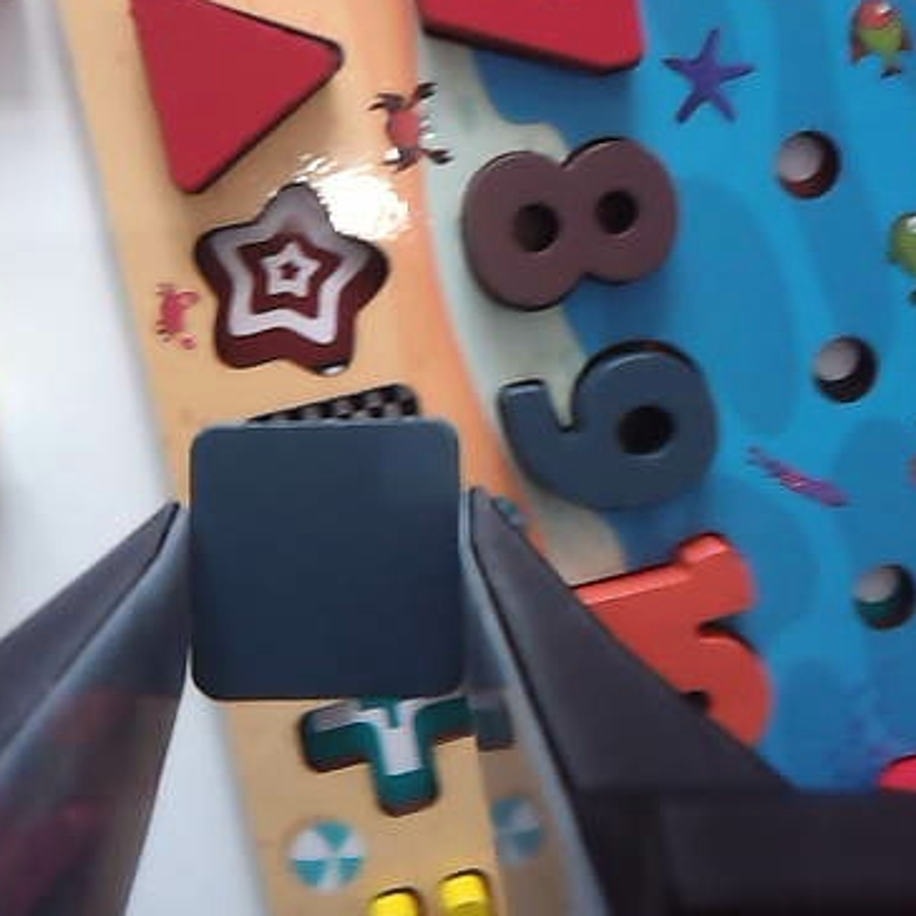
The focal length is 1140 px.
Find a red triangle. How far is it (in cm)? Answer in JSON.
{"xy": [230, 74], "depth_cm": 19.4}
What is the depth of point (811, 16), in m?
0.208
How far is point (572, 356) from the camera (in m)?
0.209
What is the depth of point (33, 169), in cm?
20.2
